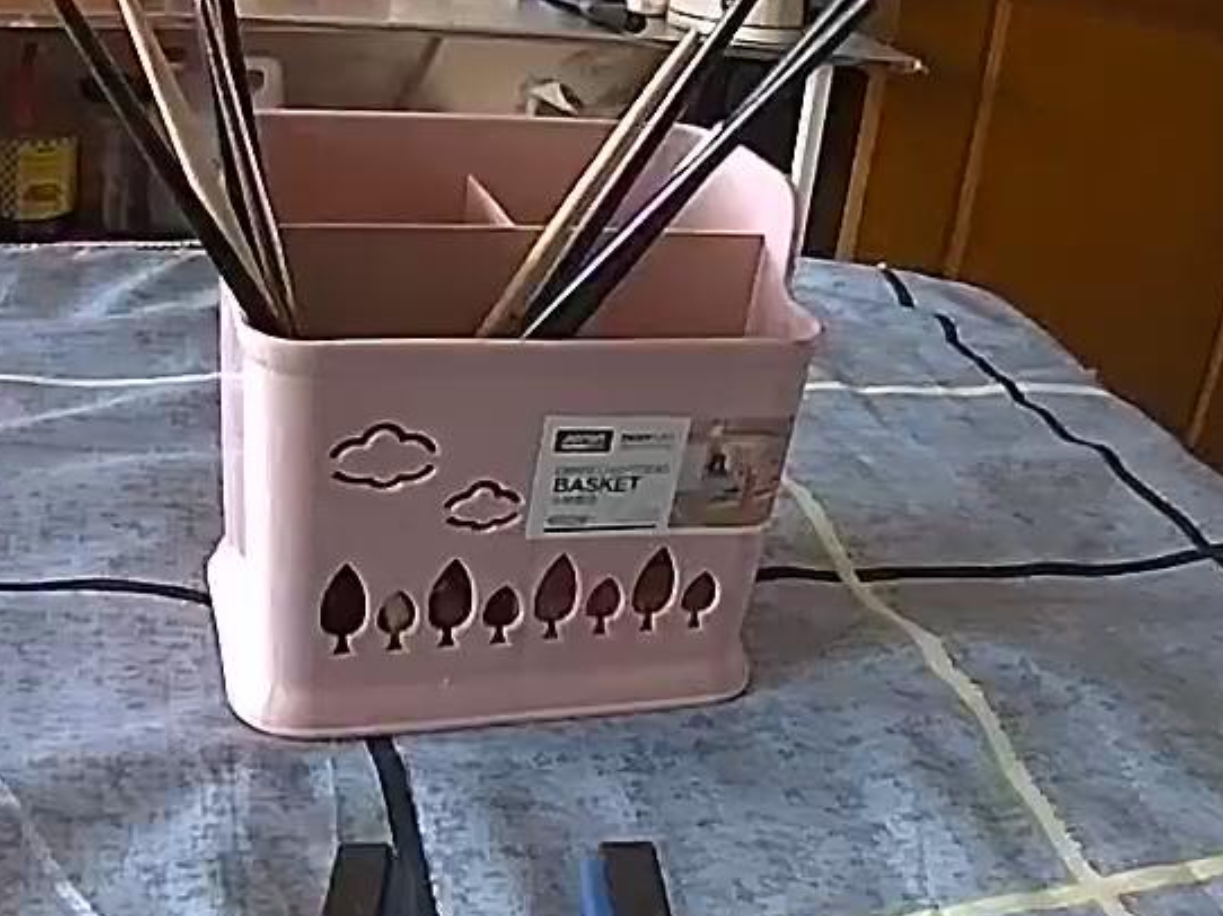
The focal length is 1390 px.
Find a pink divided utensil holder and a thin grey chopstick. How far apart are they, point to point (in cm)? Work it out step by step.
Pink divided utensil holder: at (470, 529), depth ≈ 34.5 cm
Thin grey chopstick: at (608, 276), depth ≈ 31.7 cm
Offset in the image plane ≈ 6.7 cm
Depth offset = 34.5 - 31.7 = 2.8 cm
Total distance = √(offset in the image plane² + depth offset²) = √(6.7² + 2.8²) = 7.3 cm
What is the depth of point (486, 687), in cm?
36.9
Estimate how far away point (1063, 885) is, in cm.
32.7
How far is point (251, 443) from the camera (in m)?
0.328
